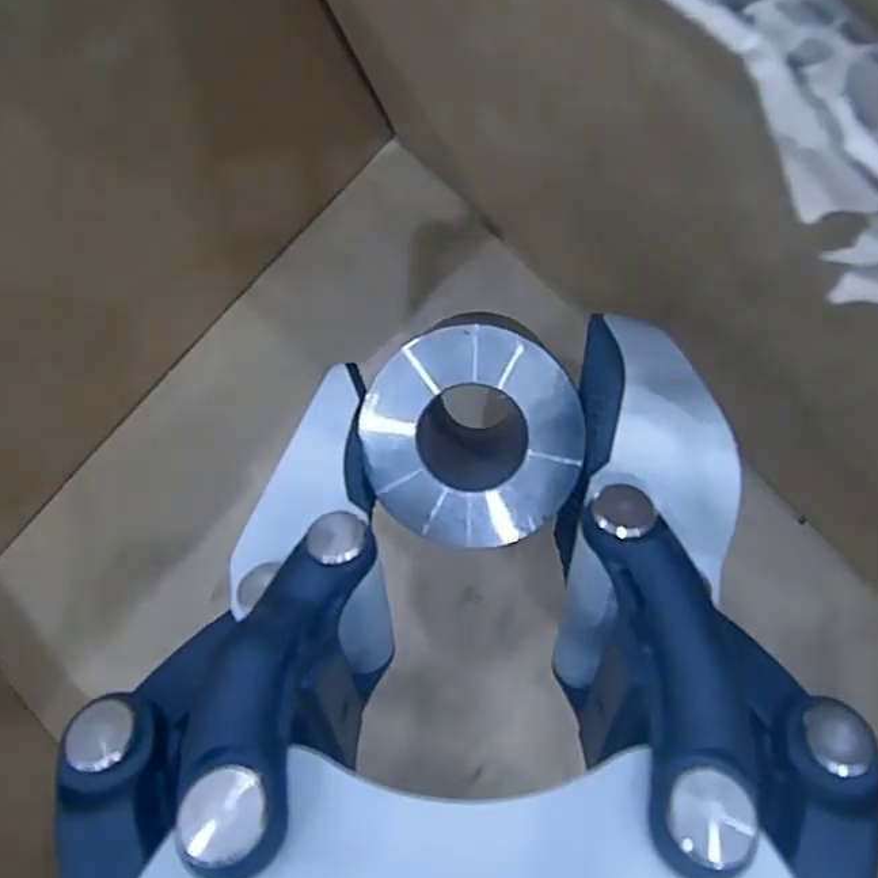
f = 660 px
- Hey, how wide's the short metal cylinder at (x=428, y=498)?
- I'd say 37 millimetres.
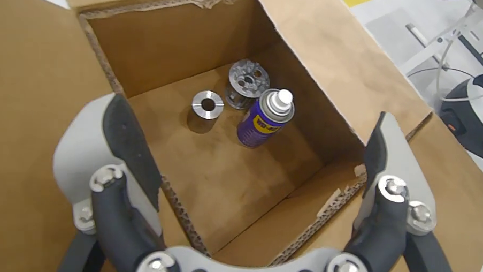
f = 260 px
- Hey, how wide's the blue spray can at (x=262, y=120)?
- I'd say 42 millimetres.
